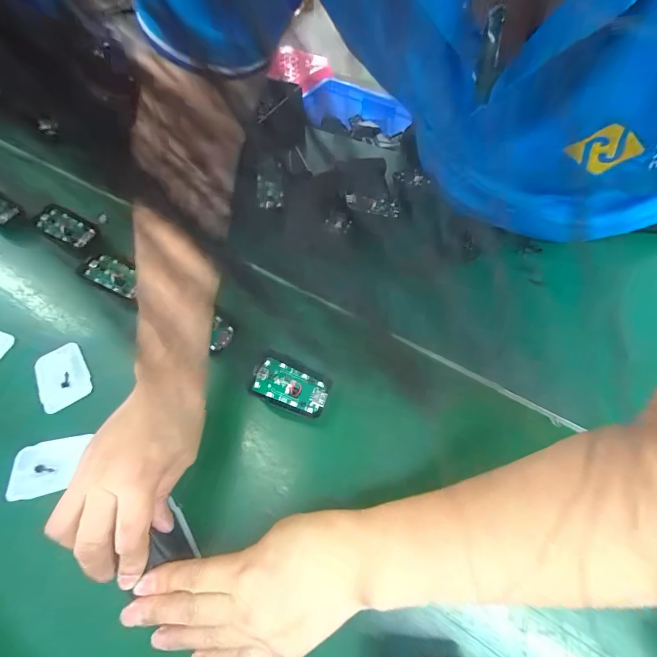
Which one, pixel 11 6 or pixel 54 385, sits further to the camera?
pixel 11 6

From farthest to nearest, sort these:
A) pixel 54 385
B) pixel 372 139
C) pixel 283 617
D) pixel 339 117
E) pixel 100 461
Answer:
1. pixel 339 117
2. pixel 372 139
3. pixel 54 385
4. pixel 100 461
5. pixel 283 617

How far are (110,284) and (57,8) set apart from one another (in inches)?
18.27

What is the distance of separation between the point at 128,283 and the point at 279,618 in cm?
33.2

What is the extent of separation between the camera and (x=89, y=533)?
0.630ft

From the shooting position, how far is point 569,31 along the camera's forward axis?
0.112m

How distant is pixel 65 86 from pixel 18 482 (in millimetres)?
574

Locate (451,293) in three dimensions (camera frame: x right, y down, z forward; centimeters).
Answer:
(14.0, -4.0, 36.7)

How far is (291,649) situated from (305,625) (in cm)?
1.8

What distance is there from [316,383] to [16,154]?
24.42 inches

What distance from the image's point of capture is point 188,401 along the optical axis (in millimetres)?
242

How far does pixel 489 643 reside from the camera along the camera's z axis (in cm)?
21.4

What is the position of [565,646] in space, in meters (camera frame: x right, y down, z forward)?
(0.155, 0.208, 0.210)

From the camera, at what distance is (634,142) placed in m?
0.152

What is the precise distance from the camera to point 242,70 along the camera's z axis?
0.735 feet

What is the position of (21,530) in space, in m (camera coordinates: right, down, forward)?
(-0.477, 0.313, 0.497)

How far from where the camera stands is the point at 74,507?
0.200 metres

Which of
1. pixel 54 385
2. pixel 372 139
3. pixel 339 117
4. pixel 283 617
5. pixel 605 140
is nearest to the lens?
pixel 605 140

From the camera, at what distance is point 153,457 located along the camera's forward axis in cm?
21.0

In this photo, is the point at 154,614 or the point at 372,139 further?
the point at 372,139

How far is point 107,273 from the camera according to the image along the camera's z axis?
34.9 cm

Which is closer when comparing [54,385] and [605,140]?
[605,140]

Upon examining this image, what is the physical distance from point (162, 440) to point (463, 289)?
1.048ft
